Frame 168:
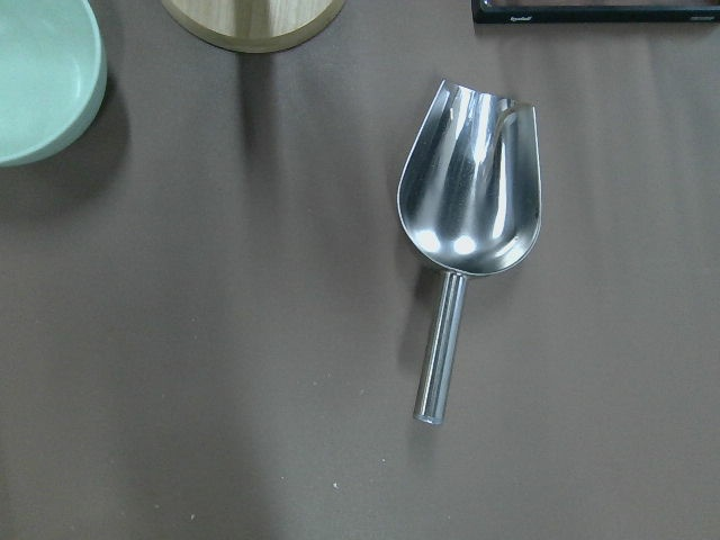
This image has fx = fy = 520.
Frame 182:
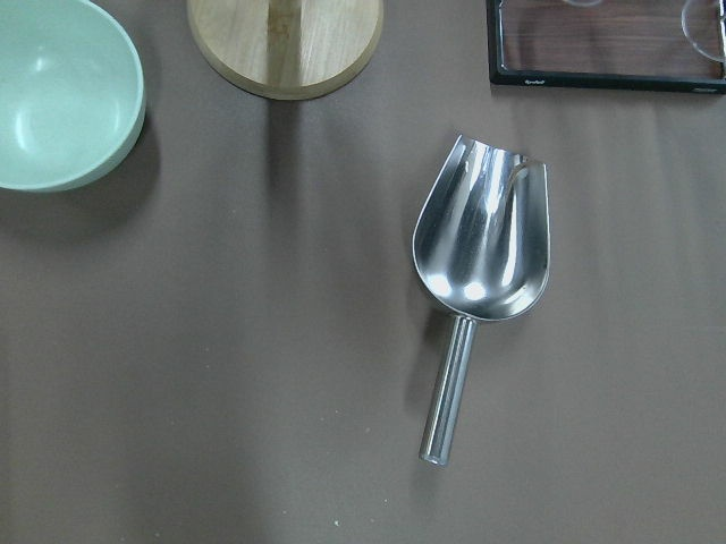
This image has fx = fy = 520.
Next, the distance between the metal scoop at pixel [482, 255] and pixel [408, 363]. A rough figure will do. 9 centimetres
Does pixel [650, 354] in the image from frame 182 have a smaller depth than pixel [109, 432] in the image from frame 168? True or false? false
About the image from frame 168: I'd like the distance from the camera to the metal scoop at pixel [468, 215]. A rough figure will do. 35 centimetres
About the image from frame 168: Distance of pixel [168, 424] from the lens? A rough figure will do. 35 centimetres
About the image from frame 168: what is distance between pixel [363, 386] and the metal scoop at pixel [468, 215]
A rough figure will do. 14 centimetres
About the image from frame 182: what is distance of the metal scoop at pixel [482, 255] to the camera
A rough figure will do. 37 centimetres
